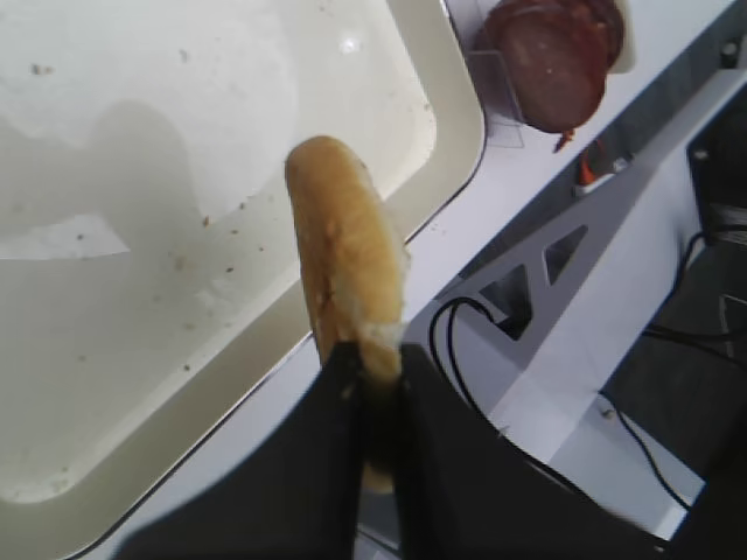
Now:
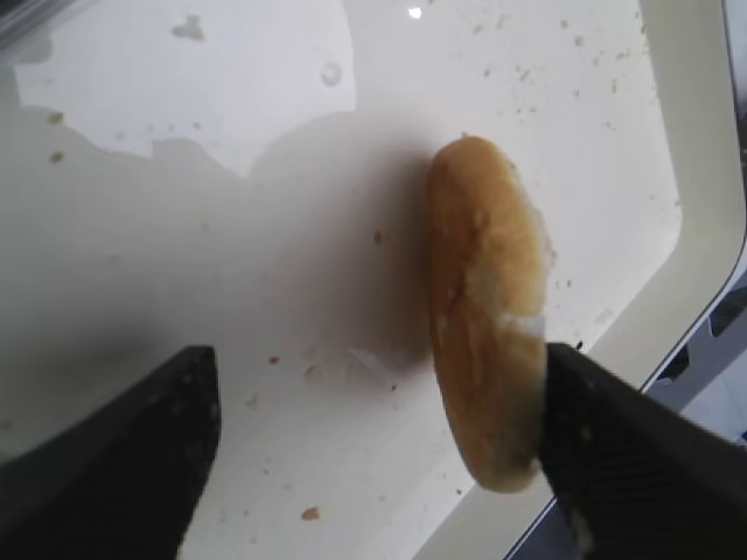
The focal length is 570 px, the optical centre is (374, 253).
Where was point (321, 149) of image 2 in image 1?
out of view
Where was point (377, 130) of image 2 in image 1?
out of view
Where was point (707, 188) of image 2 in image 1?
[441, 86]
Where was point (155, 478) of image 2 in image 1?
on the gripper
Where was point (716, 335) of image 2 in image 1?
[552, 284]
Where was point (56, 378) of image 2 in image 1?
out of view
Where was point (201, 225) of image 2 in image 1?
out of view
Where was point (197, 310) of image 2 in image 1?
out of view
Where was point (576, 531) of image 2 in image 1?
on the gripper
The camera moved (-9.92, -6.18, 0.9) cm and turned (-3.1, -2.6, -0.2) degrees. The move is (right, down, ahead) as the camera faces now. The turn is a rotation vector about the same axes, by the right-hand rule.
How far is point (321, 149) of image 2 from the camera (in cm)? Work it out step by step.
Same point in image 1: out of view, so can't triangulate
Depth ≈ 15.0 cm
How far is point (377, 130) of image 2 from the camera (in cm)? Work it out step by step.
Same point in image 1: out of view, so can't triangulate
Depth ≈ 15.8 cm
